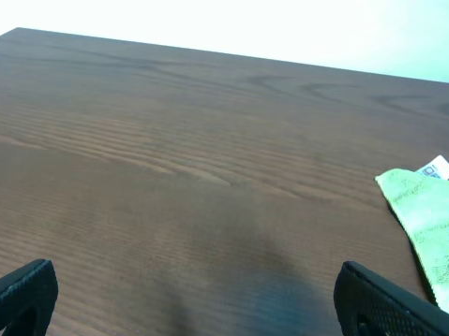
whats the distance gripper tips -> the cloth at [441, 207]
29.2 centimetres
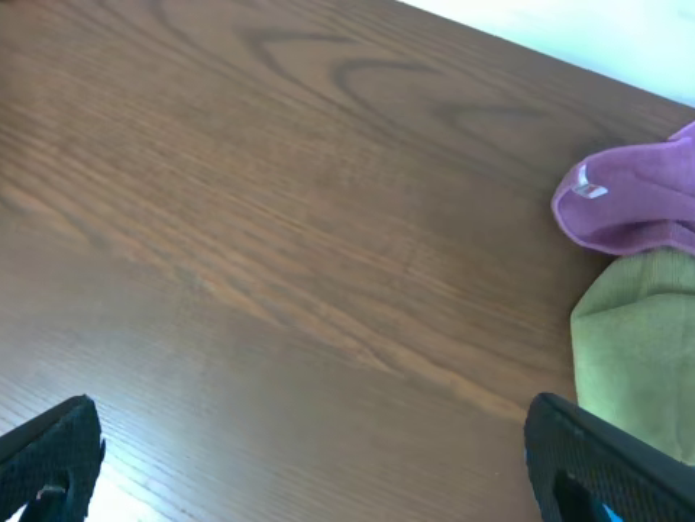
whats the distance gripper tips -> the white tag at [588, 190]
40.8 centimetres
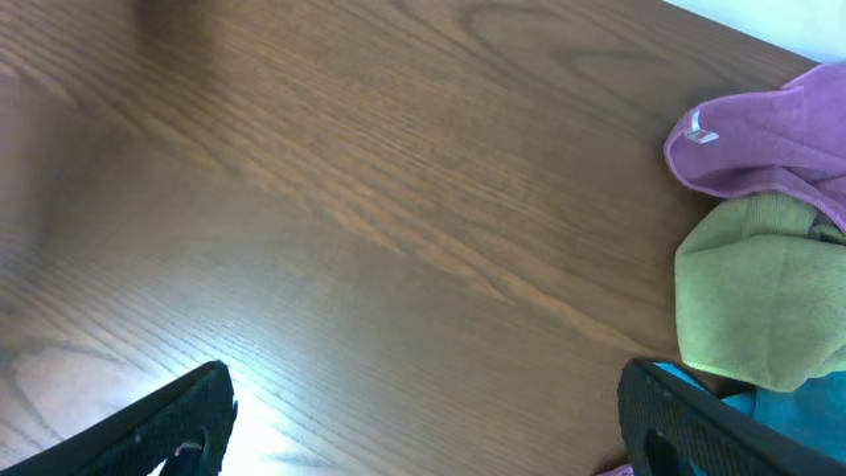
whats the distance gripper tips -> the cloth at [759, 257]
37.7 centimetres
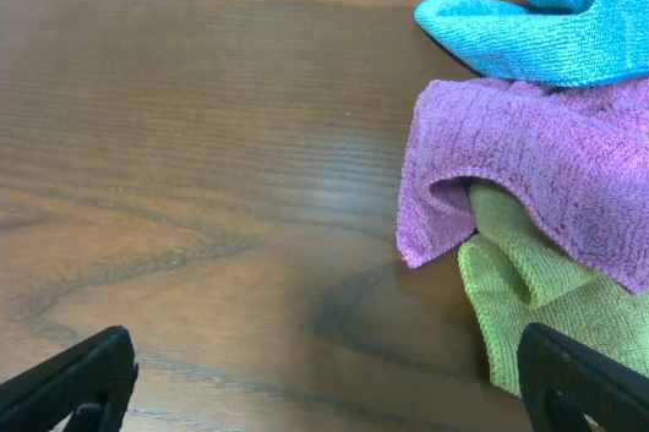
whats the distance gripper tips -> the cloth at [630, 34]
19.5 centimetres
